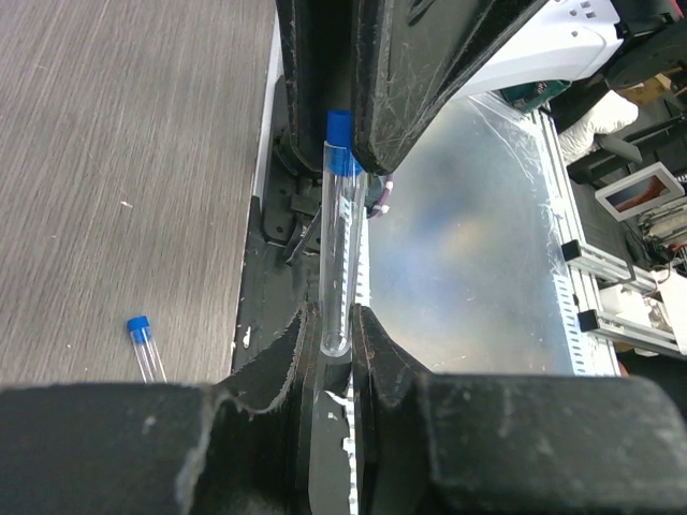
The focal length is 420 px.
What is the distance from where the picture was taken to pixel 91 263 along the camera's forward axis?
0.951 feet

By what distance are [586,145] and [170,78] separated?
159.6 cm

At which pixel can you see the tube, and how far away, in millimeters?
(341,236), 134 millimeters

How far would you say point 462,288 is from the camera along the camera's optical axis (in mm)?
498

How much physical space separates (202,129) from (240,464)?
1.249 feet

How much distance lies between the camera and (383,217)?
0.469 metres

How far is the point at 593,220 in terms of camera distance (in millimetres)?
2971

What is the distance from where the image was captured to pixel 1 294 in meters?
0.256

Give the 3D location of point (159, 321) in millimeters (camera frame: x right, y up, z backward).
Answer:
(-133, -44, -301)

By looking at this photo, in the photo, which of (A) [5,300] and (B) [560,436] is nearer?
(B) [560,436]

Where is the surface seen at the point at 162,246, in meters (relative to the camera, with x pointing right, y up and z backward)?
(-0.139, 0.010, -0.322)

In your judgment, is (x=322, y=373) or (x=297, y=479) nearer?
(x=297, y=479)

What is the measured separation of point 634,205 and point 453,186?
3.278 metres

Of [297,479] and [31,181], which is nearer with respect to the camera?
[297,479]

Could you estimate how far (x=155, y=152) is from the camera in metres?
0.346

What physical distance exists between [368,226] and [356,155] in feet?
1.139

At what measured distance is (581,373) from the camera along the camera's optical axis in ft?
1.881

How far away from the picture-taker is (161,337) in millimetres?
298
